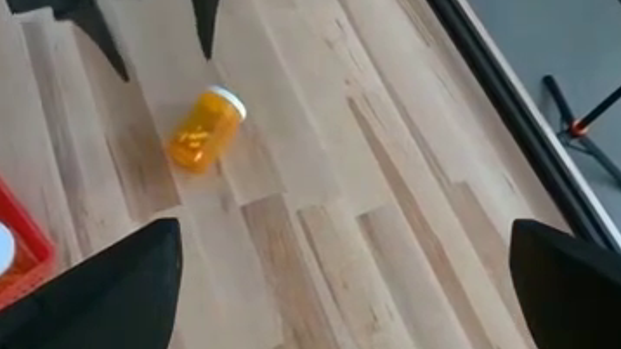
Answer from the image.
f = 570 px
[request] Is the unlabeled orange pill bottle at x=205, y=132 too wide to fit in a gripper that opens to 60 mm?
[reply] No.
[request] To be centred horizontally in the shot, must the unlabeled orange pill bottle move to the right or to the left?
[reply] Right.
